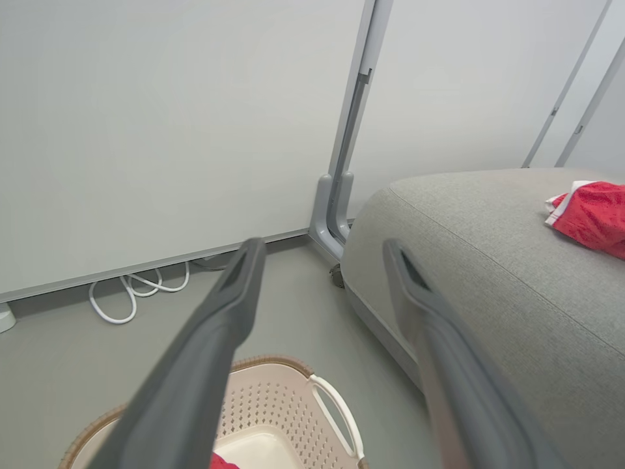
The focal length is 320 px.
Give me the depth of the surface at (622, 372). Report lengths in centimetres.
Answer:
29.7 centimetres.
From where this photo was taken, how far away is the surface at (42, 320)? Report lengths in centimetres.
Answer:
62.0 centimetres.
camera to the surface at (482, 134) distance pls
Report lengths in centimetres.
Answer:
110.0 centimetres.
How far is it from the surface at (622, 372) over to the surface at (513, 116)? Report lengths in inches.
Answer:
44.2 inches.
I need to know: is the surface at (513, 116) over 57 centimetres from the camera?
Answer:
Yes.
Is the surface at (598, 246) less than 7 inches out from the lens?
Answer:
No.
